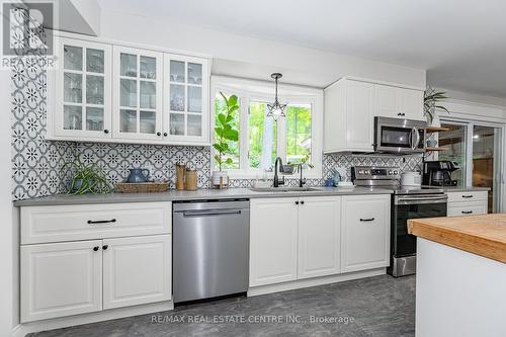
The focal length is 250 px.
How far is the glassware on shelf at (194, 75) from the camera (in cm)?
235.9
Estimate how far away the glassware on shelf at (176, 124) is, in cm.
234.0
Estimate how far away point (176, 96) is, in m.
2.32
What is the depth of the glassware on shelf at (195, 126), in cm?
238.3
